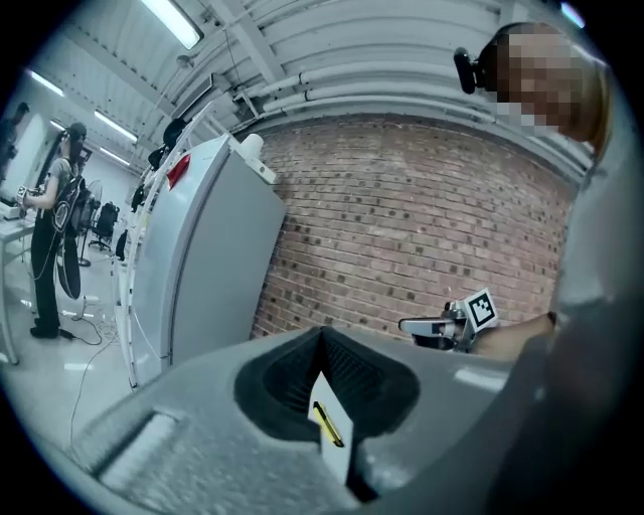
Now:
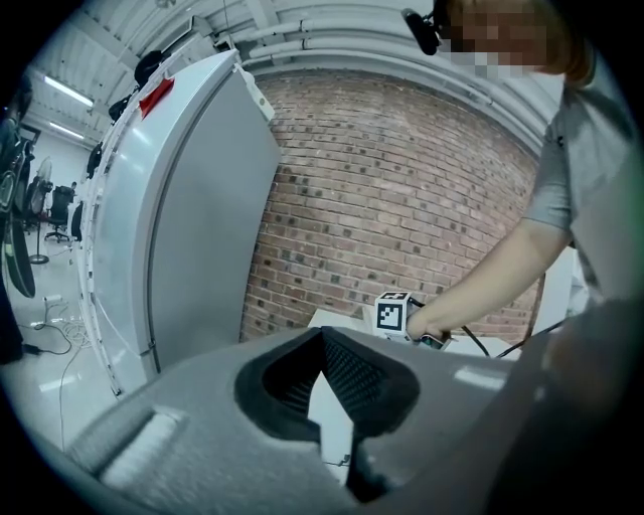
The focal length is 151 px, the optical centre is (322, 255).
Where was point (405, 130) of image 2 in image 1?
[402, 171]
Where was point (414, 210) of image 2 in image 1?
[408, 255]
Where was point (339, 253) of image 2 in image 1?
[333, 297]
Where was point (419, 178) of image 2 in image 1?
[415, 221]
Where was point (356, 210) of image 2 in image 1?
[350, 257]
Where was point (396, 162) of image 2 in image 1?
[391, 207]
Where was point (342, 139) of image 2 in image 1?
[340, 189]
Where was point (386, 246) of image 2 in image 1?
[378, 292]
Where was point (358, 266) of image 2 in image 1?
[350, 310]
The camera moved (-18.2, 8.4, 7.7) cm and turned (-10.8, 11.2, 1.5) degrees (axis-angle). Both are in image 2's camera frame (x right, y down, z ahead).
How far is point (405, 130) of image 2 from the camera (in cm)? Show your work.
Match in image 1: (402, 171)
Lens distortion: too large to triangulate
Depth by eye ~ 70.0 cm
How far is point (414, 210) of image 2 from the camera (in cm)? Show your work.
Match in image 1: (408, 255)
Lens distortion: too large to triangulate
Depth by eye ~ 69.8 cm
